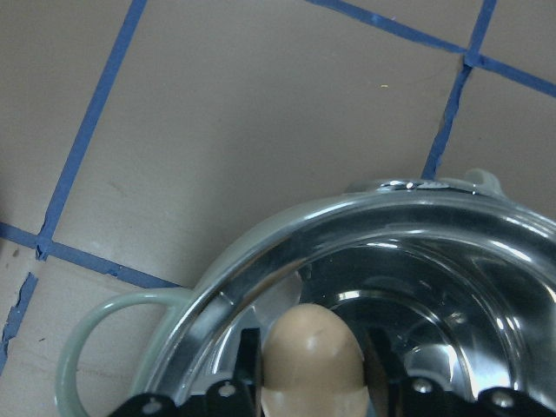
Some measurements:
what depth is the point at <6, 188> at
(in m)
It's about 0.28 meters away.
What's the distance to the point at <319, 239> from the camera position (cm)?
Roughly 17 centimeters from the viewpoint.
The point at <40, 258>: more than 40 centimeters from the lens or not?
No
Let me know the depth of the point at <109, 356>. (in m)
Close to 0.28 meters.
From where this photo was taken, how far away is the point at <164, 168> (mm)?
Looks like 286 millimeters.
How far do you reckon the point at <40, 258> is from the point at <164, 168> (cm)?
Roughly 10 centimeters.
